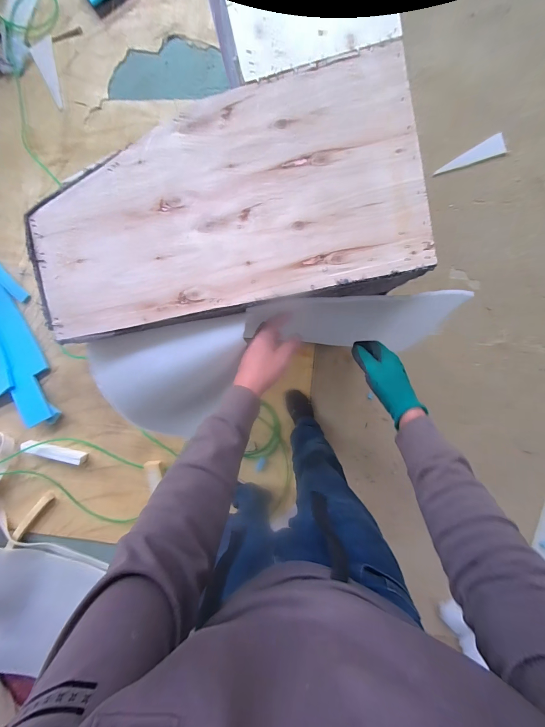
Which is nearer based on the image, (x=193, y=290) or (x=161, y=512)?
(x=161, y=512)

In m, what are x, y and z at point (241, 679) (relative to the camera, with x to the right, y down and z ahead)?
(-0.022, 0.221, 0.207)

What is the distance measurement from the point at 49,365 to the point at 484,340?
199.8 cm

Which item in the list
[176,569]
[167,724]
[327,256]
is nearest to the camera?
[167,724]

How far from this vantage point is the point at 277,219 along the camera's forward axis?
44.9 centimetres

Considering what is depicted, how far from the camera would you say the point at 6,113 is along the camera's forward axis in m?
1.297

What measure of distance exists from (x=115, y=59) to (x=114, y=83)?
99 millimetres

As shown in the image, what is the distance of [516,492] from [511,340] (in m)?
0.708

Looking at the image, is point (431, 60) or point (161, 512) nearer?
point (161, 512)

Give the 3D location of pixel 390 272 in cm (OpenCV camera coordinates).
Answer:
(17.4, -13.5, 43.8)

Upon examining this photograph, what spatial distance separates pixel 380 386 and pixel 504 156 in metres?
1.313

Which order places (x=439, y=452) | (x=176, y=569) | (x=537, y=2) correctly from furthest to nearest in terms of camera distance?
(x=537, y=2), (x=439, y=452), (x=176, y=569)

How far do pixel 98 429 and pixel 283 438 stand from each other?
912mm

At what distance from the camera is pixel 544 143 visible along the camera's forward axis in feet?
3.738

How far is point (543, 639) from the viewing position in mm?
256

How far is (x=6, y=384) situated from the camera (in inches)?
56.89

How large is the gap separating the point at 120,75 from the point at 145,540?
1804 mm

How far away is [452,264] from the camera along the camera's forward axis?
1344mm

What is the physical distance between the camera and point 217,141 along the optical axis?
44.4 centimetres

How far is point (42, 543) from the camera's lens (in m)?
1.601

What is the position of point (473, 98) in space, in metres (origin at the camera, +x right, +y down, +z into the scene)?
(0.806, -1.062, 1.187)

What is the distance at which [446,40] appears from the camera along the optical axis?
112.4 centimetres

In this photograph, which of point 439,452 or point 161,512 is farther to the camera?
point 439,452
